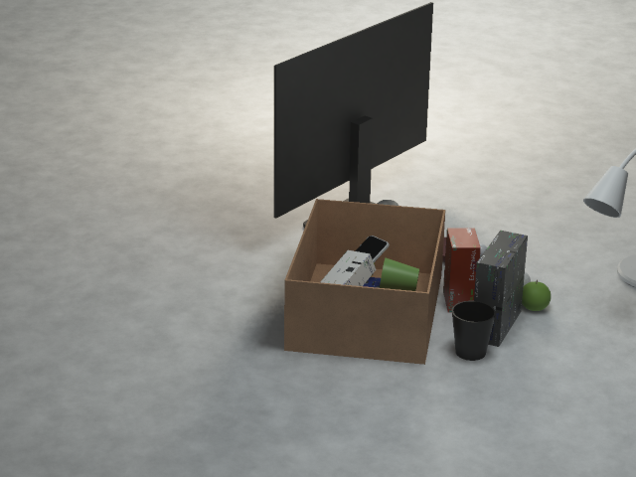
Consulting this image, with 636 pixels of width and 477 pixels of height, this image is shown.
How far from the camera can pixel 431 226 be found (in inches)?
131.02

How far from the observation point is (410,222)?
10.932 ft

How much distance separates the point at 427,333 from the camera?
3031 mm

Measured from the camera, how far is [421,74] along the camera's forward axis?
12.026 feet

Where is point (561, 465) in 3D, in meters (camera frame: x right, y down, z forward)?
(0.458, 0.427, 2.722)

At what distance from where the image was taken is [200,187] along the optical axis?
12.461ft

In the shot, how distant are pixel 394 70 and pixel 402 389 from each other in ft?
3.10

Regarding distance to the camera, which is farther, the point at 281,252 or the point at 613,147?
the point at 613,147

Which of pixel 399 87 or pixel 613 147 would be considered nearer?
pixel 399 87

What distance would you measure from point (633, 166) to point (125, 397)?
171.0cm

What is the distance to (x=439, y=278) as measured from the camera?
3.31m

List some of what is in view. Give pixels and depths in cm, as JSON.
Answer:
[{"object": "box", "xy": [351, 269], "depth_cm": 308.6}]

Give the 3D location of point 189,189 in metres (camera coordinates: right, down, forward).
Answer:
(-0.336, -0.129, 3.786)

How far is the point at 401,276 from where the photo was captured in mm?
3118

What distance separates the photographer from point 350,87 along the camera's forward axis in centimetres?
343.6

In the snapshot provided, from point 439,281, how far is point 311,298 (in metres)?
0.43

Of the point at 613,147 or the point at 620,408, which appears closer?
the point at 620,408

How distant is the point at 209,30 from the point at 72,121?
892 mm
